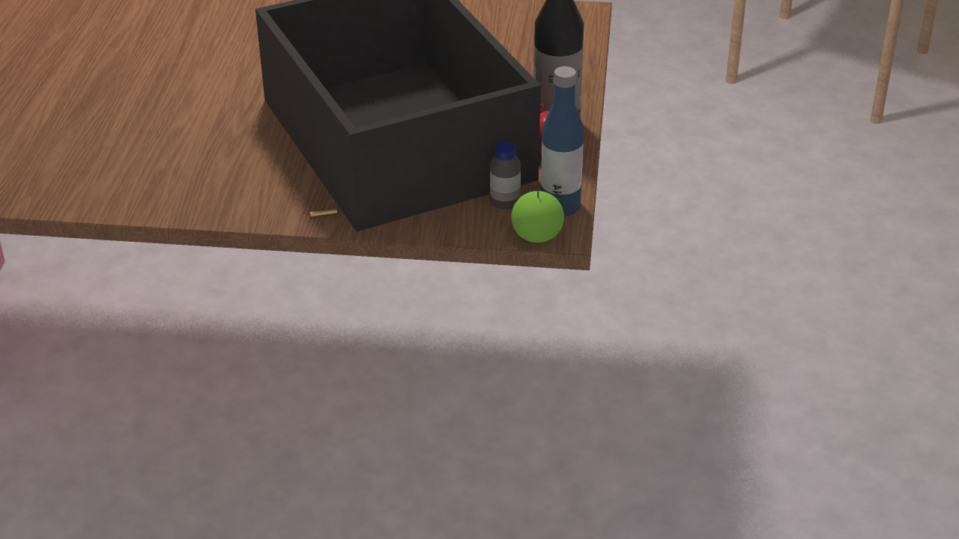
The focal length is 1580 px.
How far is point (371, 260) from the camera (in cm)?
344.5
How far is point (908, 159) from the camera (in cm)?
374.2
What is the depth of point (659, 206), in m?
3.60
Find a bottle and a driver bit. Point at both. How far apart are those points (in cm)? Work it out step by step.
Bottle: pixel (563, 144), depth ≈ 226.5 cm
Driver bit: pixel (323, 212), depth ≈ 234.4 cm
Gap in the image plane ≈ 36.4 cm
Depth gap = 234.4 - 226.5 = 7.9 cm
Total distance = √(gap in the image plane² + depth gap²) = √(36.4² + 7.9²) = 37.2 cm
